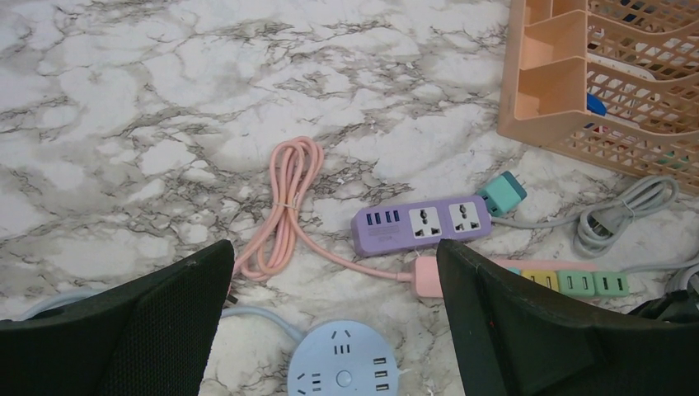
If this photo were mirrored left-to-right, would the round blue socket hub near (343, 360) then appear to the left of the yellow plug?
no
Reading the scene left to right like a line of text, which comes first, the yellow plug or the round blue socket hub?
the round blue socket hub
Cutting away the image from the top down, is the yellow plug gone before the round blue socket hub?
yes
